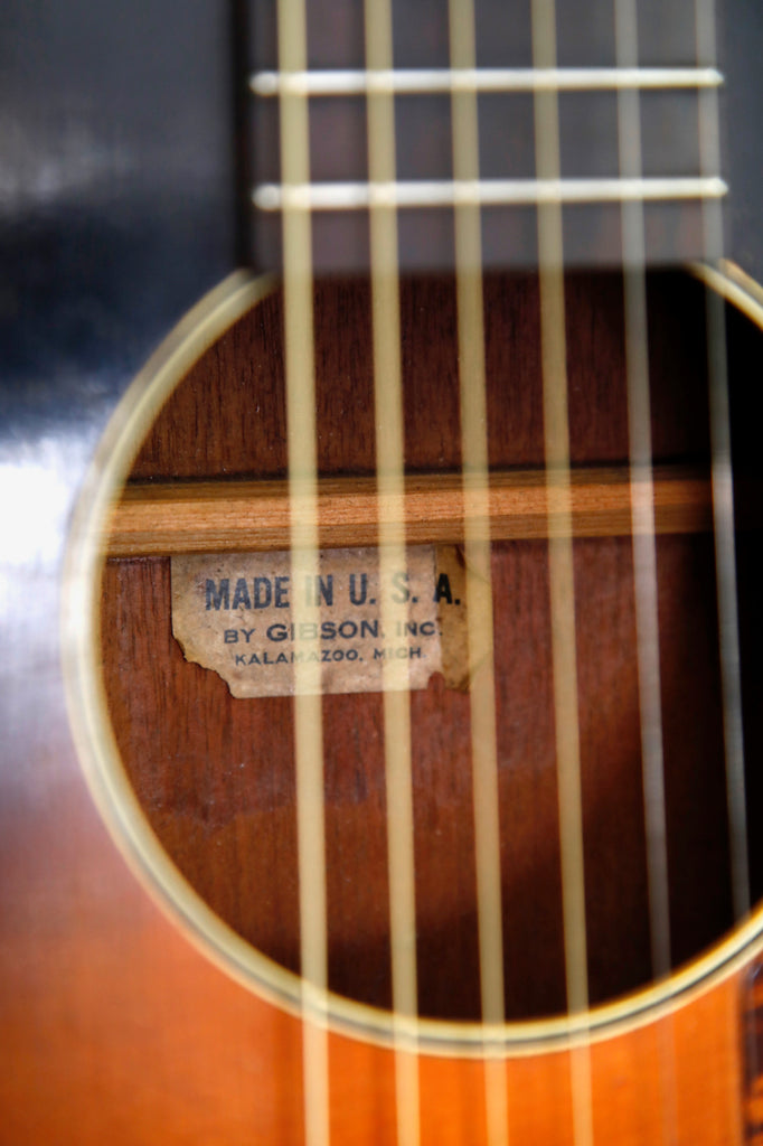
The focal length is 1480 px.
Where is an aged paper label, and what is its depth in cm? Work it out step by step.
Location: (344, 630)
Edges: (172, 617), (463, 621)
Size in the image = √((463 − 172)² + (621 − 617)²) = 291 px
Physical size ≈ 4.3 cm
Distance = focal length × physical size ÷ size in the image = 1480 × 4.3 ÷ 291 = 21.9 cm
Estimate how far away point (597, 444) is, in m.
0.225
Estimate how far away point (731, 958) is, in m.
0.178
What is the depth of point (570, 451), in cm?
22.4
